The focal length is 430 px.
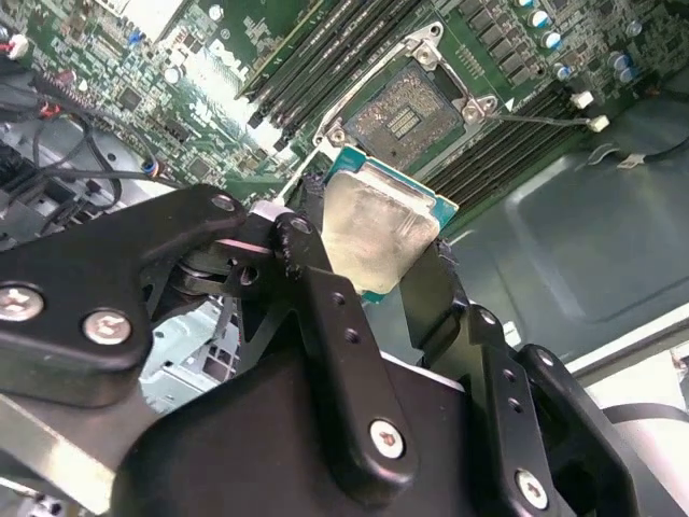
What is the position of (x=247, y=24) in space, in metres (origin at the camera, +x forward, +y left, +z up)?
(0.241, 0.054, 0.132)

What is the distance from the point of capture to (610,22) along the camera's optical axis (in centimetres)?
23.7

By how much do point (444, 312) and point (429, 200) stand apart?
0.127ft

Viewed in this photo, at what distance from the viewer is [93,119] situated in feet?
0.903

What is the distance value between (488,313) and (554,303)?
120 millimetres

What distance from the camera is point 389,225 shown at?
0.145 metres

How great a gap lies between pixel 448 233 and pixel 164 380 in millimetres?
230

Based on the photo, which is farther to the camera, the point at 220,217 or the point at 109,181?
the point at 109,181

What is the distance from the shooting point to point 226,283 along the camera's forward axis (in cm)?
10.4

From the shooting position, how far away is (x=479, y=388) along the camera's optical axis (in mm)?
89

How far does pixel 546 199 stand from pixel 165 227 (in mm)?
256

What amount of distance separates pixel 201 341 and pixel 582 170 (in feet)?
0.877

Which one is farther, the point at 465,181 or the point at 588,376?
the point at 465,181

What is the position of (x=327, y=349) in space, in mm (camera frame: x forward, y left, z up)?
(73, 3, -16)

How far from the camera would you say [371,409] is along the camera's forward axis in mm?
66

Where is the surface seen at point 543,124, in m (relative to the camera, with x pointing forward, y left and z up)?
(0.269, -0.127, 0.084)

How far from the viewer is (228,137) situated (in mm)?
280

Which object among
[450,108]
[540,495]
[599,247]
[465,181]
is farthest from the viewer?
[465,181]

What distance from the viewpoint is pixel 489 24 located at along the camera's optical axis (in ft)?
0.779

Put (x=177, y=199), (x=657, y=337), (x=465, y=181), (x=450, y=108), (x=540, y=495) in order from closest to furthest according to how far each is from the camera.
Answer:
(x=540, y=495) → (x=177, y=199) → (x=657, y=337) → (x=450, y=108) → (x=465, y=181)

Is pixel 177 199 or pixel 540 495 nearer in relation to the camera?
pixel 540 495

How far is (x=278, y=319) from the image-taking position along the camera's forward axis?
0.095 m

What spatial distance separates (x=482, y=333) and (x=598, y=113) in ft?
0.694
